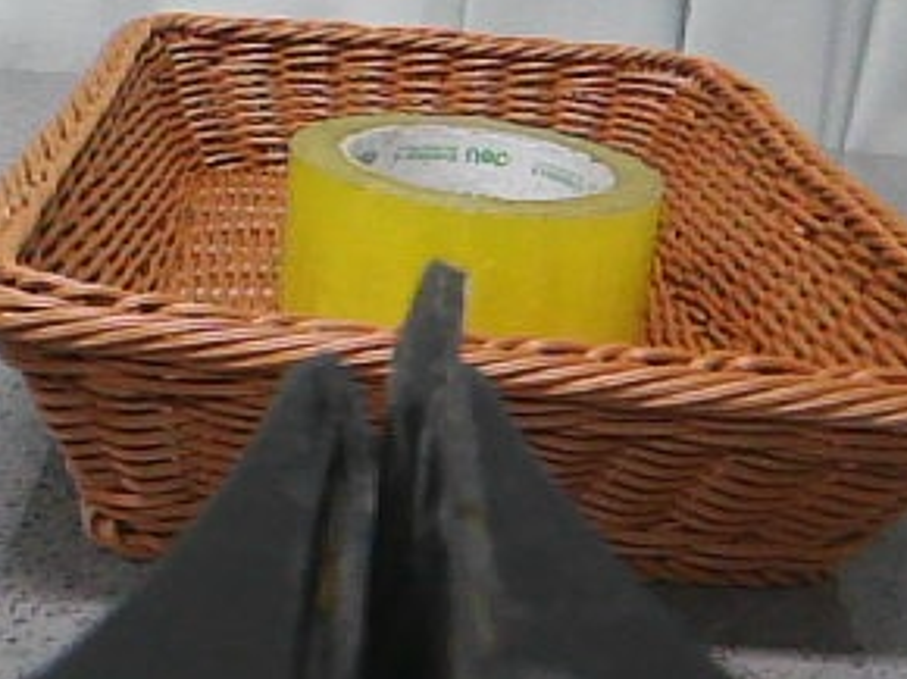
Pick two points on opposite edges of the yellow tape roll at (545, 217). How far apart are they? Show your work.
True size: about 10.2 cm
Edges: (290, 205), (651, 245)
Apparent size = sqrt((651 - 290)^2 + (245 - 205)^2) = 363 px
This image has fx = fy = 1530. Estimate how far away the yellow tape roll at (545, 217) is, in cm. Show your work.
Depth = focal length * true size / apparent size = 1530 * 10.2 / 363 = 43.0 cm
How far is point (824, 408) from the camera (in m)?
0.303
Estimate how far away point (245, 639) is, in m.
0.077
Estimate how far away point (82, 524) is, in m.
0.354
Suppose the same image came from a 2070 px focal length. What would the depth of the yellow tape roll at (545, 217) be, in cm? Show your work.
Depth = focal length * true size / apparent size = 2070 * 10.2 / 363 = 58.2 cm
